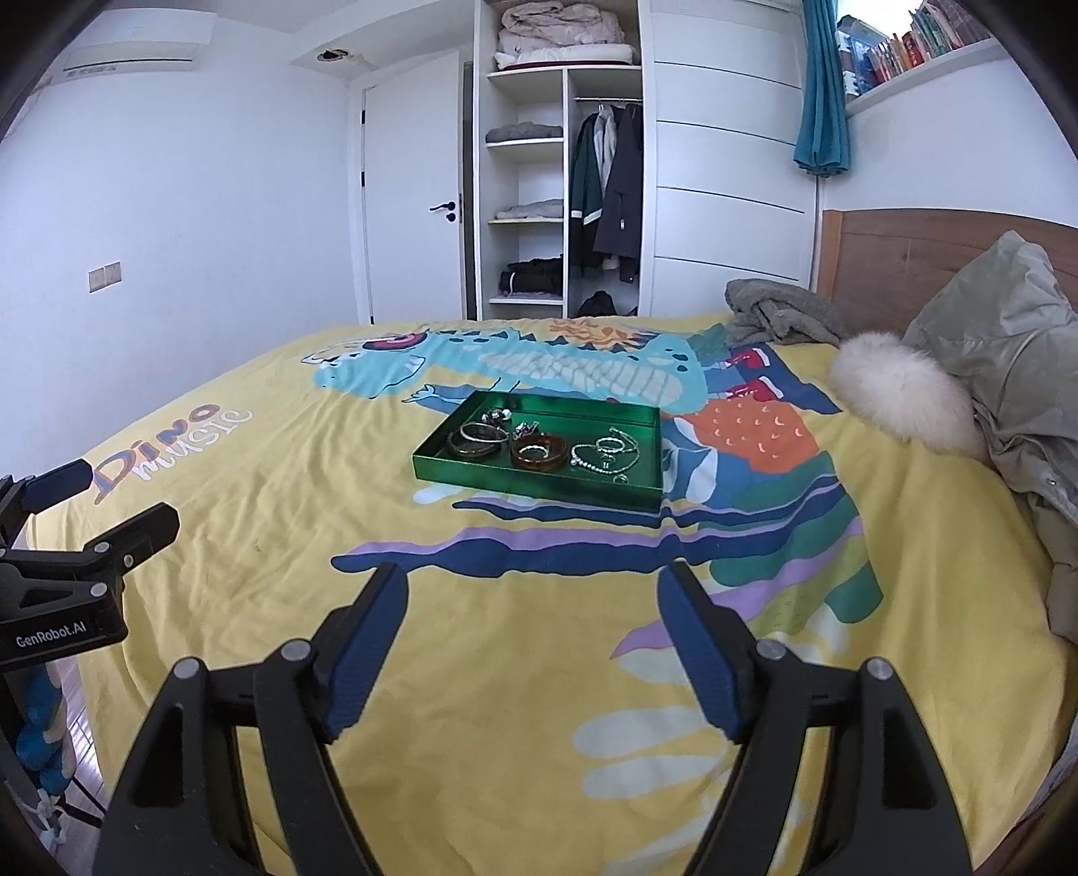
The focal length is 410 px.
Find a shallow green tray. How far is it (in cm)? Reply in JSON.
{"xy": [472, 472], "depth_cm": 48.4}
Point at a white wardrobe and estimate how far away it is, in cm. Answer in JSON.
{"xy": [728, 155], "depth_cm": 117.7}
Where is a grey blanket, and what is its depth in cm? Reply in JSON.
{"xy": [775, 314], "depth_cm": 76.2}
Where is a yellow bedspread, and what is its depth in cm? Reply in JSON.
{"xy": [283, 540], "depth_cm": 40.6}
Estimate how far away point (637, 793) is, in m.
0.191
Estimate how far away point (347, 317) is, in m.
2.502
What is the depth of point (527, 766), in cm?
21.5
